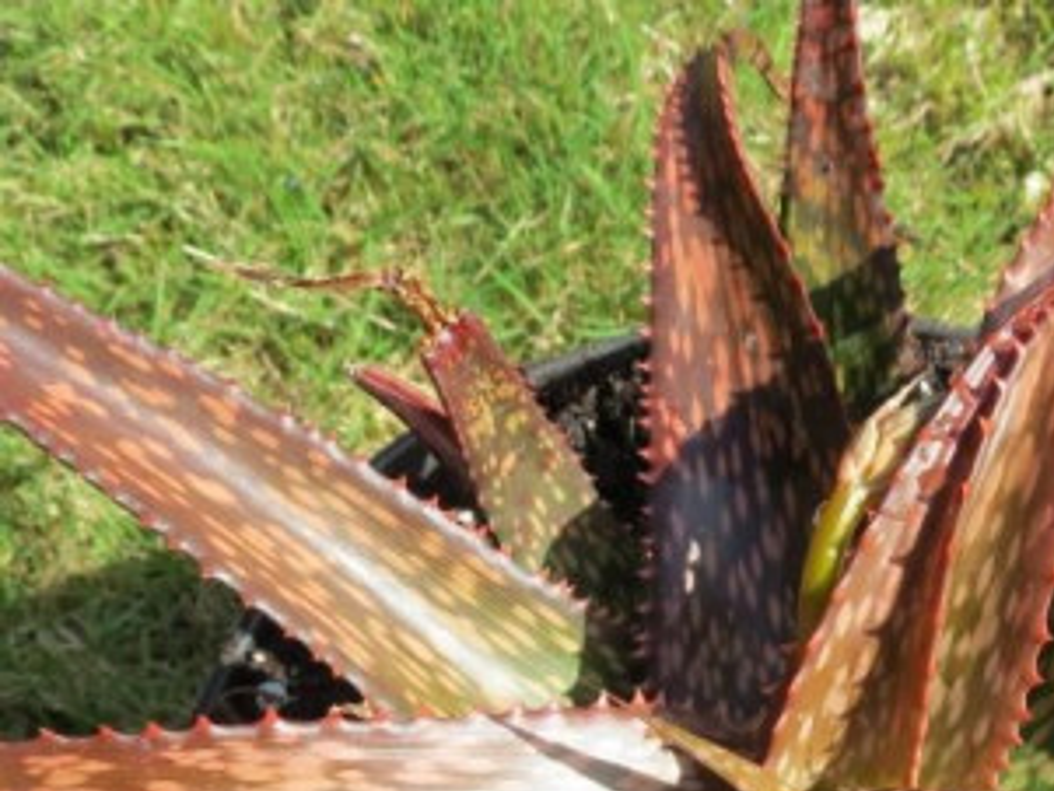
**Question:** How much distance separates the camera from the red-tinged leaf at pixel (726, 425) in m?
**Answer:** 0.47

